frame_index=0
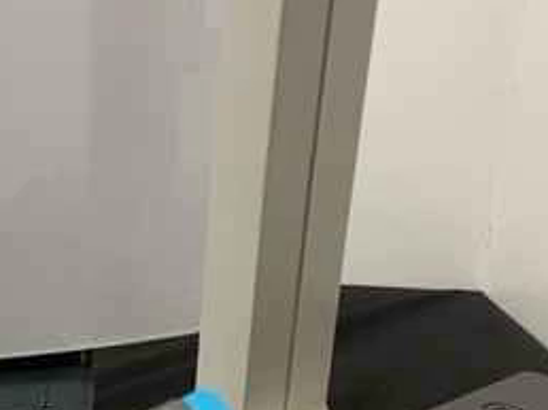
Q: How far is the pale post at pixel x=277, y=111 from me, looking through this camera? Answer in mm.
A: Approx. 268 mm
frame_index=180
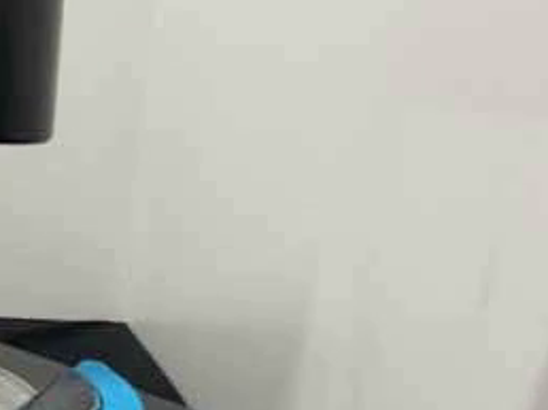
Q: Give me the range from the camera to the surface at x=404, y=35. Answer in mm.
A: Approx. 566 mm
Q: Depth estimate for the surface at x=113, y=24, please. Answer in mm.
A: Approx. 850 mm
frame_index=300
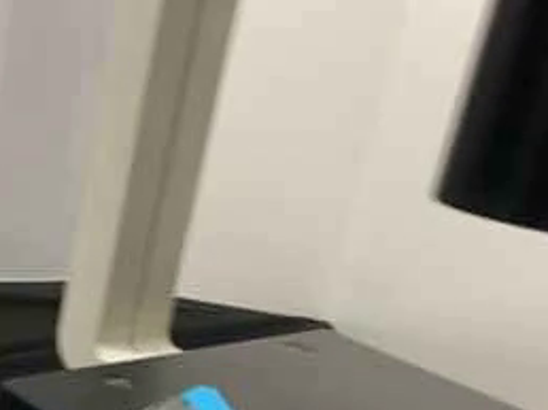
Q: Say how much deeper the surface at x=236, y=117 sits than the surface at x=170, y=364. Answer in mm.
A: Approx. 621 mm
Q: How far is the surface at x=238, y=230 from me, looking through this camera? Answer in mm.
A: Approx. 971 mm
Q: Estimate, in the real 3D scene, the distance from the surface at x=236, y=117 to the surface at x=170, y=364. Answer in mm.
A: Approx. 636 mm
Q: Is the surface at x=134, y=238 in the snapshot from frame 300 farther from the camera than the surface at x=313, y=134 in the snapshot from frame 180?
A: No
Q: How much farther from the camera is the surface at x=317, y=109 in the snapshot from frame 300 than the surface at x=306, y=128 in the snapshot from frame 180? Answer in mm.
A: 295 mm
